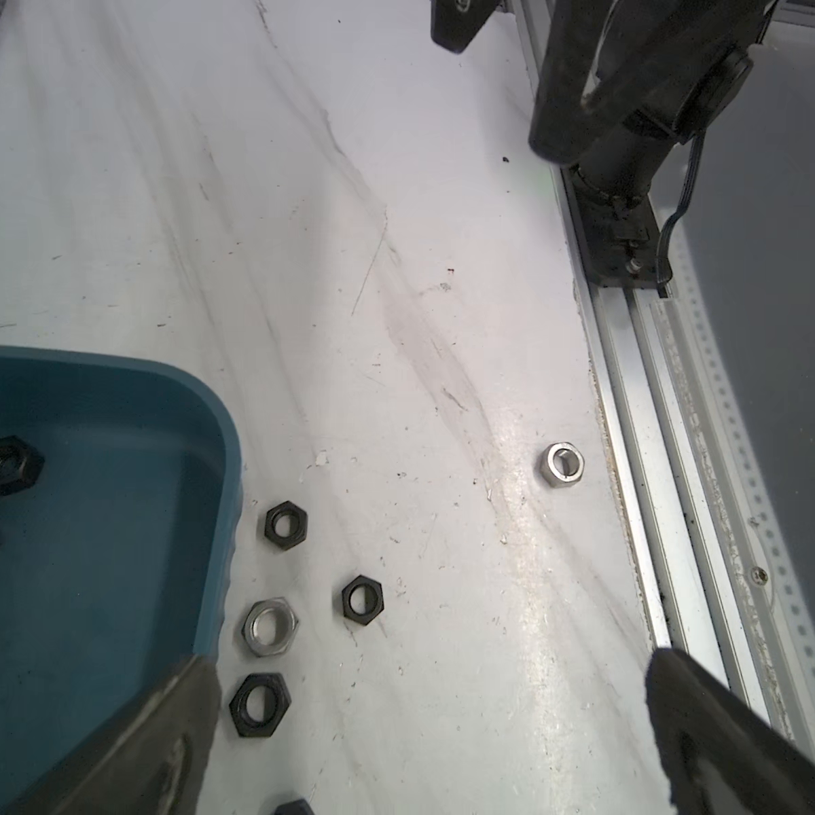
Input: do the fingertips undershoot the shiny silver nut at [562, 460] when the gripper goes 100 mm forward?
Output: yes
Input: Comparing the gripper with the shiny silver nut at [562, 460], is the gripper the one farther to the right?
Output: no
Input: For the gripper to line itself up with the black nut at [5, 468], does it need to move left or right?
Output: left
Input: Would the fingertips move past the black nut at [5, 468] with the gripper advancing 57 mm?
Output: no
